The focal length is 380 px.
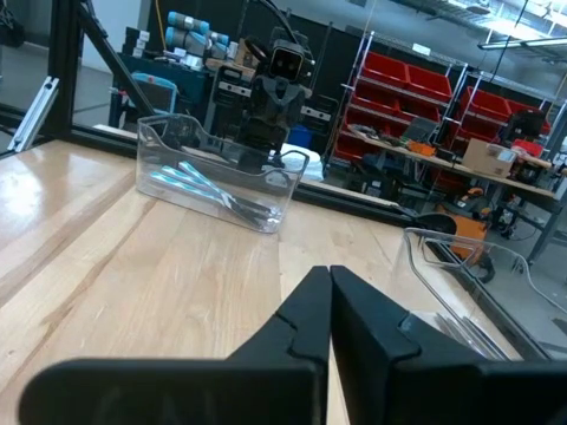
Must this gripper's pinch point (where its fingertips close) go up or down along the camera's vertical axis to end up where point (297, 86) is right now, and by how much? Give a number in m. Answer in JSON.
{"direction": "up", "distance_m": 0.195}

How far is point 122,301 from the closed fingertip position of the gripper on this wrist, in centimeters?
29.9

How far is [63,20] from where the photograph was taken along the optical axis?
61.4cm

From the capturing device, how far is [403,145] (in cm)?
318.1

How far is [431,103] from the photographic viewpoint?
3.830m

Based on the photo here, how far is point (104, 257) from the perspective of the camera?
0.407 meters

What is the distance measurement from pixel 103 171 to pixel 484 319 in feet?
2.001

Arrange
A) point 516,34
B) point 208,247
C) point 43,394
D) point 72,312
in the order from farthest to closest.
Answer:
point 516,34 → point 208,247 → point 72,312 → point 43,394

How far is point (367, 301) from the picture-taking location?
0.080 metres

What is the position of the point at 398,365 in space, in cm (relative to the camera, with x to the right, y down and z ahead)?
(1.7, 2.3, 5.6)

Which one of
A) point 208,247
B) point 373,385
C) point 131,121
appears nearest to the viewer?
point 373,385

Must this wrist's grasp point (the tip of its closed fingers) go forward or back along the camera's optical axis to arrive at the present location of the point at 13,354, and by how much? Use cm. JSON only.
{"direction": "forward", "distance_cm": 16.4}

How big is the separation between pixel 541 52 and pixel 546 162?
2.213 meters

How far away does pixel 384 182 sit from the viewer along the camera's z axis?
305.6 cm

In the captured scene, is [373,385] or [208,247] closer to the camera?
[373,385]

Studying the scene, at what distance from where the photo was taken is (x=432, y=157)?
2.999 metres

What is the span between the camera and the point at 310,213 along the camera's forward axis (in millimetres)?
710

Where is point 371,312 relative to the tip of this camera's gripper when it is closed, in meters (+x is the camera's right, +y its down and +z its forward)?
(0.005, 0.000, -0.034)

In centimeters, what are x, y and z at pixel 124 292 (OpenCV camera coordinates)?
(-15.1, 7.6, 36.6)

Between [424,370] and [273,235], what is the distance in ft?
1.732

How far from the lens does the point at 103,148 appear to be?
0.708 meters

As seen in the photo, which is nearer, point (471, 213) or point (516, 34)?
point (471, 213)

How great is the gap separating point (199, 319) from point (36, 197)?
283 mm

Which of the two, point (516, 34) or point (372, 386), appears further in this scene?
point (516, 34)

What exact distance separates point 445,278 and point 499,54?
4.960 m

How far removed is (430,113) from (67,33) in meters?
3.833

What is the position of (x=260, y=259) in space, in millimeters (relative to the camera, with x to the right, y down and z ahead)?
(-30, 61, 501)
